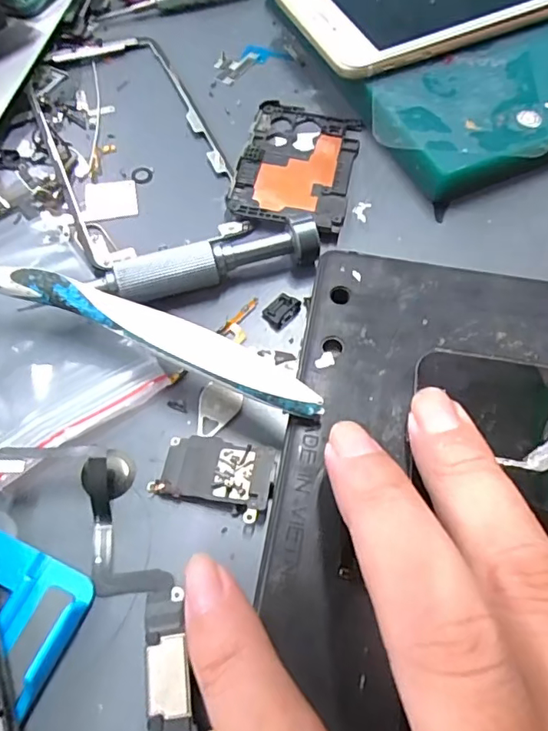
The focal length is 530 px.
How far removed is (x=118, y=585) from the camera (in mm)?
149

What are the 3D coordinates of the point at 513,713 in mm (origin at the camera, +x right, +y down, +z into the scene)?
(36, 52, 80)

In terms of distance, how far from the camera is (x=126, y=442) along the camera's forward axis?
0.169 meters

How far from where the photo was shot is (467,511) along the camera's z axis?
0.119 meters

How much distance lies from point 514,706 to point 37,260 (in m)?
0.196

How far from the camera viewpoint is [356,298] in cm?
17.7

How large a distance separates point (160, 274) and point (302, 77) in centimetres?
13.9

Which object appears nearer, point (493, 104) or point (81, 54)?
point (493, 104)

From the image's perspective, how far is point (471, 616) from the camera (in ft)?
0.287

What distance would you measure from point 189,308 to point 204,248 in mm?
22

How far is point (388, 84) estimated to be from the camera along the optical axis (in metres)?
0.224

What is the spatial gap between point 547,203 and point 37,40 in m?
0.243

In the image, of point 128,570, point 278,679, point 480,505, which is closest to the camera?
point 278,679

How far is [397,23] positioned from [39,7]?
0.174m

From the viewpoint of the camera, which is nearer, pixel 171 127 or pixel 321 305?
pixel 321 305

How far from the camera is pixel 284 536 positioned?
143 millimetres

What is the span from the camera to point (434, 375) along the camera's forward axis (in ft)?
0.528

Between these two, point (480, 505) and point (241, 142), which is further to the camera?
point (241, 142)

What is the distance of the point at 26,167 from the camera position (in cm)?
22.5

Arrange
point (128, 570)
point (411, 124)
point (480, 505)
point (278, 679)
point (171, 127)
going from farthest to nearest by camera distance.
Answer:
1. point (171, 127)
2. point (411, 124)
3. point (128, 570)
4. point (480, 505)
5. point (278, 679)

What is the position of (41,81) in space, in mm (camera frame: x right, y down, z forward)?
(-109, -134, 250)

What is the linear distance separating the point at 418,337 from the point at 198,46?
196 mm

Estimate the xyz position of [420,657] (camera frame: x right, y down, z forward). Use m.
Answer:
(0.024, 0.047, 0.086)
